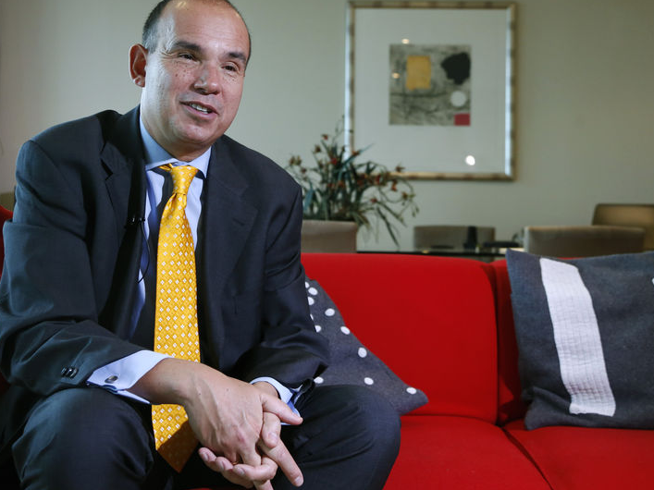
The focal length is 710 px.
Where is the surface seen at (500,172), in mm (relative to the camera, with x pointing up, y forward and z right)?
(555, 5474, 1327)

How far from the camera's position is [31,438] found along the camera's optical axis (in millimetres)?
1050

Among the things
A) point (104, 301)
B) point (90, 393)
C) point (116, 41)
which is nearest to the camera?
point (90, 393)

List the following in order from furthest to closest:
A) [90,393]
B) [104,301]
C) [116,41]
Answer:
[116,41] → [104,301] → [90,393]

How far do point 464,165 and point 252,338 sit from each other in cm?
435

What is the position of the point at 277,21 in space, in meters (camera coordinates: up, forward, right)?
(1.70, 5.41, -0.38)

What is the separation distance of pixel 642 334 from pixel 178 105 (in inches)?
44.8

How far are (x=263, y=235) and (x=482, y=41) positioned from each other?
14.9 feet

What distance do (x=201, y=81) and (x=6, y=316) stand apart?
552 mm

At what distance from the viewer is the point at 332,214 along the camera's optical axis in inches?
132

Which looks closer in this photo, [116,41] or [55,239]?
[55,239]

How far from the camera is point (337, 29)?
5437 mm

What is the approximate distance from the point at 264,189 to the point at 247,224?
9cm

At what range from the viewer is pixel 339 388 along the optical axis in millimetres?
1273

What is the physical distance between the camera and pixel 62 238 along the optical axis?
1.21 m

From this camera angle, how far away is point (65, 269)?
1.19m

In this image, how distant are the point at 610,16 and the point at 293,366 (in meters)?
5.11

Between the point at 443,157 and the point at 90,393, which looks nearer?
the point at 90,393

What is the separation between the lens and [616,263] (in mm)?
1792

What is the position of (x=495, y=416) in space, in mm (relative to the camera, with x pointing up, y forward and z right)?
(-421, 1767, 413)

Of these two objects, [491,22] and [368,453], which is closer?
[368,453]

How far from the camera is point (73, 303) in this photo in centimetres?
118

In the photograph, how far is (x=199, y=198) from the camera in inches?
55.4
